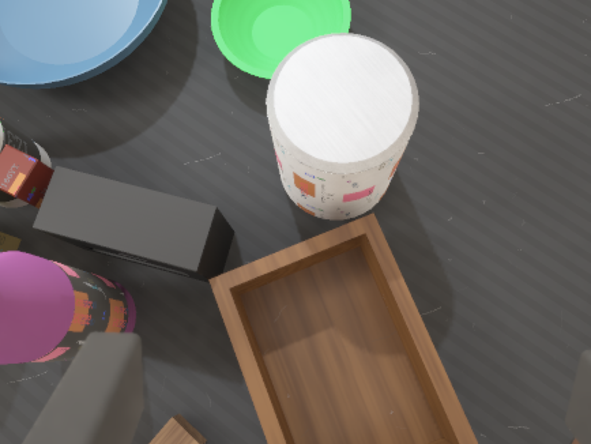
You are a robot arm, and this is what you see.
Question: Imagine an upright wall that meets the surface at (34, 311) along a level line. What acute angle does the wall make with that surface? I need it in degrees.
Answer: 21

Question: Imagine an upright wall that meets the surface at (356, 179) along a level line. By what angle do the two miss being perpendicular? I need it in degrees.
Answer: 90

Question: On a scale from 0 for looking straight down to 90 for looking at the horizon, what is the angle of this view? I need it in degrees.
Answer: 12

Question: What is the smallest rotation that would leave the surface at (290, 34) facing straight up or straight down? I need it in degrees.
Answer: 0

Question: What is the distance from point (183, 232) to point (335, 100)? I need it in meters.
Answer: 0.106

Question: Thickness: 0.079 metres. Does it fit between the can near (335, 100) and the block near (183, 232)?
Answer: no

